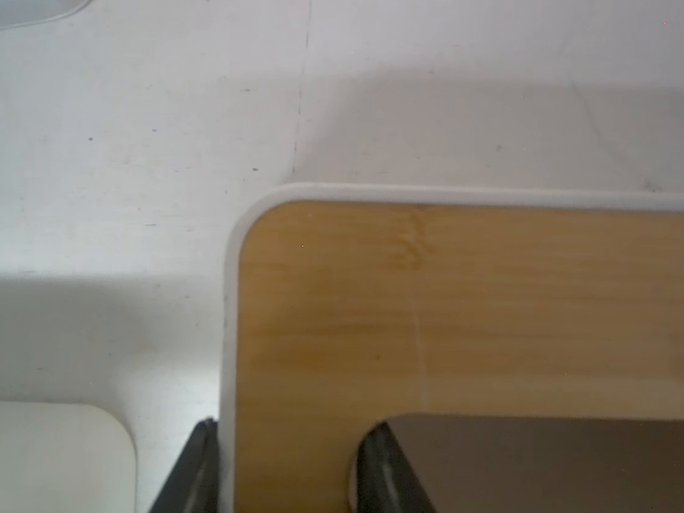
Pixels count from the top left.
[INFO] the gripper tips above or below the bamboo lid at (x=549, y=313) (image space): below
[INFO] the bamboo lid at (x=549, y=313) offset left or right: 5.2 cm right
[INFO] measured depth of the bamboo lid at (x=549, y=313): 8.1 cm
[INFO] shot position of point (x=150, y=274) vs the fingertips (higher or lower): higher
